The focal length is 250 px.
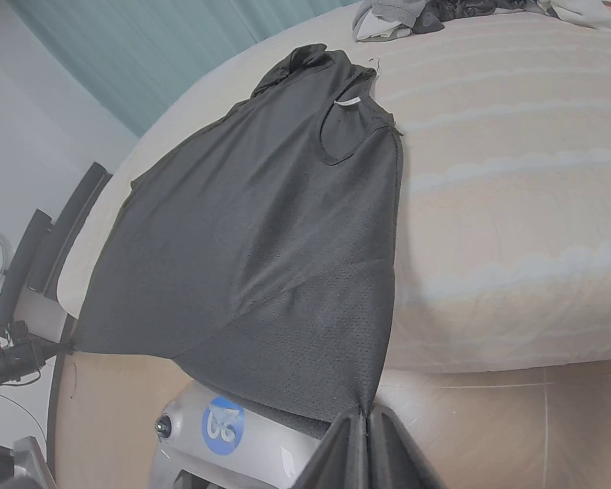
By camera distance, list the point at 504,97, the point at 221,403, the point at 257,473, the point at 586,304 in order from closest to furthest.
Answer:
the point at 586,304, the point at 504,97, the point at 257,473, the point at 221,403

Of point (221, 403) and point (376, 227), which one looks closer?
point (376, 227)

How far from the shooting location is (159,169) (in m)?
0.473

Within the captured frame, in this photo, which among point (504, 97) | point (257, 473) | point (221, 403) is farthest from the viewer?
point (221, 403)

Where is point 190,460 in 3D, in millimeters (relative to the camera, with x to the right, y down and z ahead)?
(-223, 357, 324)

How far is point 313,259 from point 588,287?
181 mm

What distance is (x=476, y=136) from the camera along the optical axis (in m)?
0.162

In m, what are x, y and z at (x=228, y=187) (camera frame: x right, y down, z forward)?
(-0.087, -0.065, 0.283)

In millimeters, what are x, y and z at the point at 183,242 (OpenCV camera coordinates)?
(-141, -5, 281)

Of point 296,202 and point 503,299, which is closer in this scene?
point 503,299

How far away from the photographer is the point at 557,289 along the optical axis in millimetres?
97

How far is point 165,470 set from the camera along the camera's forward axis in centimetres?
34.9

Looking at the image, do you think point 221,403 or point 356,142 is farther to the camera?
point 221,403

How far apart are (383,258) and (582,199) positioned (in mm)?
139

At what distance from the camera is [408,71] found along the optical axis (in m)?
0.272

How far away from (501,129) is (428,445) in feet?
1.763

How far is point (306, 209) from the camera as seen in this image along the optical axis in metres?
0.200

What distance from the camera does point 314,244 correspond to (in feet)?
0.581

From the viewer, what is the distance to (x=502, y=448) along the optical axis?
0.272m

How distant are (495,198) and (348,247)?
0.101 metres

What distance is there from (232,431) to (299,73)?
1.887ft

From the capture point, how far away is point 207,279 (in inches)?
8.98

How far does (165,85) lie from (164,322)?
232.0cm
